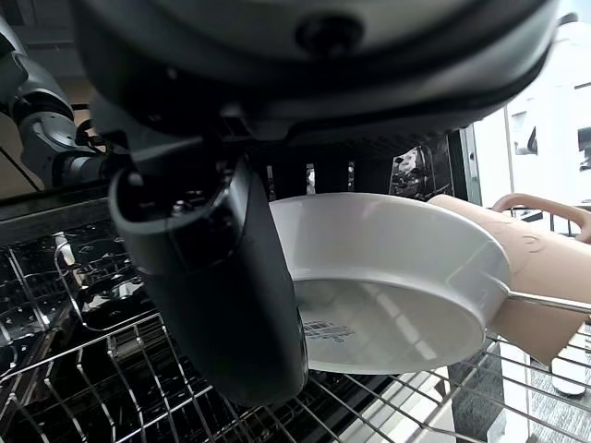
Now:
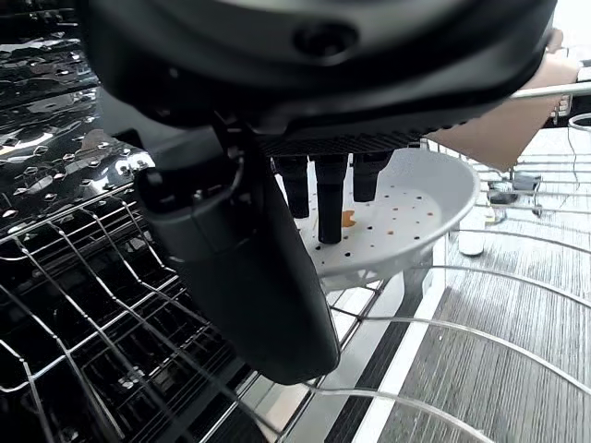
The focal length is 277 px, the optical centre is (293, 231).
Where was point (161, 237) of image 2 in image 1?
on the gripper
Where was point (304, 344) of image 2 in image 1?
on the gripper
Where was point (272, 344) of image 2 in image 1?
on the gripper
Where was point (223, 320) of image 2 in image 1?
on the gripper
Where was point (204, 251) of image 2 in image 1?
on the gripper
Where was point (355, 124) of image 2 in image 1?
on the gripper
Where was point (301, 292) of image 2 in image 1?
on the gripper
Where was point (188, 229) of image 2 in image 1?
on the gripper
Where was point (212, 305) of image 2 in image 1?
on the gripper
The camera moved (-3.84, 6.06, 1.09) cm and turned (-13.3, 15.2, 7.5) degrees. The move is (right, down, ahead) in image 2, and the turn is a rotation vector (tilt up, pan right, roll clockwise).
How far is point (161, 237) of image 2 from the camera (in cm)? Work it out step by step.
Match in image 1: it moves with the camera, so can't triangulate
Depth by eye ≈ 6.7 cm
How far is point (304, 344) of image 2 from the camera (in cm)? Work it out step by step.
Match in image 1: it moves with the camera, so can't triangulate
Depth by eye ≈ 9.3 cm
